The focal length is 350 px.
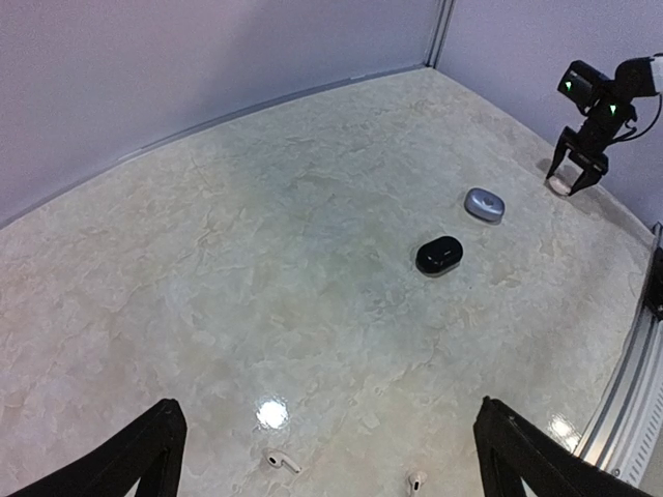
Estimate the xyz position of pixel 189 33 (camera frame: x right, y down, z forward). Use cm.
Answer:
(-21.6, -32.4, 45.0)

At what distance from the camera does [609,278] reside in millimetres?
450

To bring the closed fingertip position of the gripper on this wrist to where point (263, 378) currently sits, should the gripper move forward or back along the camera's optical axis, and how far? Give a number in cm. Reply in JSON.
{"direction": "forward", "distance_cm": 22.9}

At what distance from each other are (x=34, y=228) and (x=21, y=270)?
7.5 cm

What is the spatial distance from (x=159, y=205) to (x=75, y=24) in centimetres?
28.9

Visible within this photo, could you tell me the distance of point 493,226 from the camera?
486 mm

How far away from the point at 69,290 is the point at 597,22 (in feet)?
3.392

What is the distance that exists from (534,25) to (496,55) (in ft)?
0.439

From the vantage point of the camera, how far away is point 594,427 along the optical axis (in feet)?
0.993

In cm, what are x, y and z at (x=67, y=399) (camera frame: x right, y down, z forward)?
(-27.0, 16.0, 27.2)

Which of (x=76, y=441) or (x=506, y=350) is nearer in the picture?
(x=76, y=441)

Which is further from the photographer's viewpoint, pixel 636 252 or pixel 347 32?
pixel 347 32

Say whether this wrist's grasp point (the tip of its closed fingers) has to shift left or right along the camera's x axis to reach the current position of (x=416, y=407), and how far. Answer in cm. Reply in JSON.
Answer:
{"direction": "right", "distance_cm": 8.7}

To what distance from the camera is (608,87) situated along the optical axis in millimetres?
391

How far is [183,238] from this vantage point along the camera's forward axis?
1.354ft

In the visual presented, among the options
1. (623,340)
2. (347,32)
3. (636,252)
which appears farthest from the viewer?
(347,32)

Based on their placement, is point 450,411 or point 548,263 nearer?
point 450,411

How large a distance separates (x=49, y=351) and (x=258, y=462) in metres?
0.262

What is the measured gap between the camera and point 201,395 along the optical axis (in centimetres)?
30.3

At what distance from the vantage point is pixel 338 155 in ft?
1.777

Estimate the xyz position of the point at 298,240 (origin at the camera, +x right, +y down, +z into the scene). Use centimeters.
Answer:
(-3.7, -0.4, 43.1)

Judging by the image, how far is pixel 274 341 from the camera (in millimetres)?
348

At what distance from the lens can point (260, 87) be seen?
0.614 metres

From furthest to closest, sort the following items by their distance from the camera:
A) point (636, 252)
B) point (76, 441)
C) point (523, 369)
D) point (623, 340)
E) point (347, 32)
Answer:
point (347, 32) > point (636, 252) > point (623, 340) > point (523, 369) > point (76, 441)

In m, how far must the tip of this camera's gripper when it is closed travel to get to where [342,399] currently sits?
0.245

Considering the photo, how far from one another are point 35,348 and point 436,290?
0.480 m

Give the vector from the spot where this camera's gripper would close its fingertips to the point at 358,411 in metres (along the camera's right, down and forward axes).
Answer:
(0.028, 0.108, 0.219)
